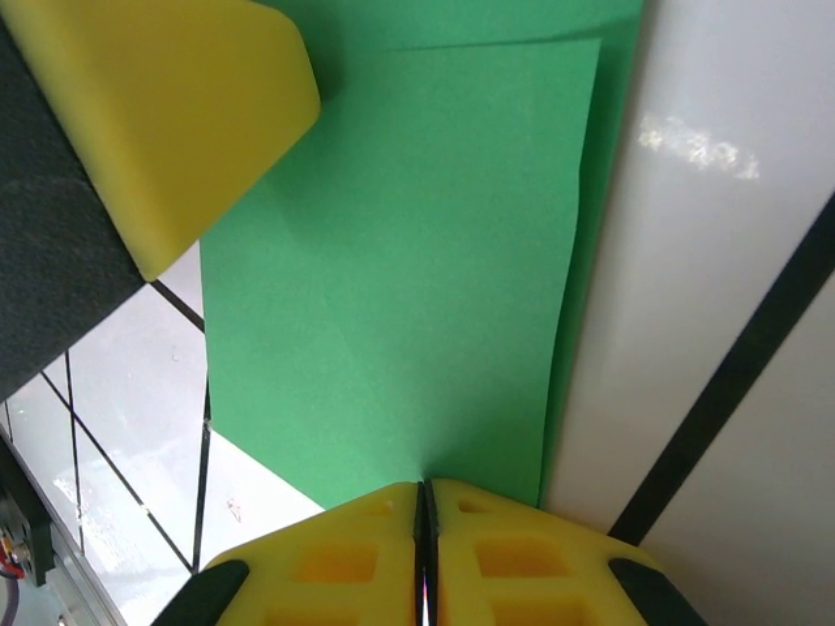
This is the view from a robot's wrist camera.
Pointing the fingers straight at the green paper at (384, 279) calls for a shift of 1 centimetre to the left and 4 centimetres up.
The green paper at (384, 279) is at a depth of 9 centimetres.
